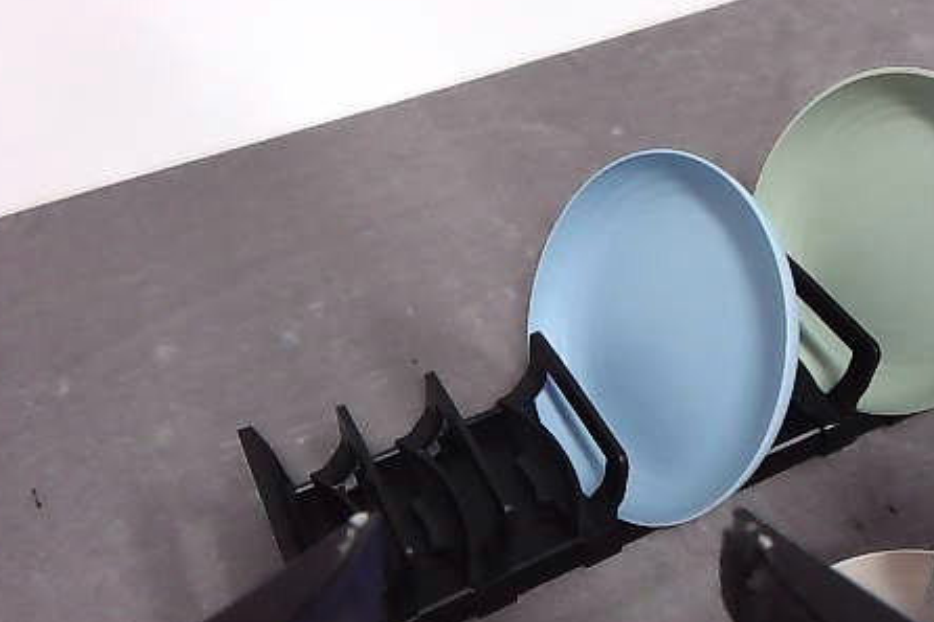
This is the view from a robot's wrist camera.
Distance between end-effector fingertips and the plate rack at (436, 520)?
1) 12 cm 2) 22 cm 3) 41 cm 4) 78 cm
3
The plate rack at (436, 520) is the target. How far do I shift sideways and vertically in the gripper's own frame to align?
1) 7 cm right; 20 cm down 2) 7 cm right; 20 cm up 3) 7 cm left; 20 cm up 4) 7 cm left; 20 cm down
4
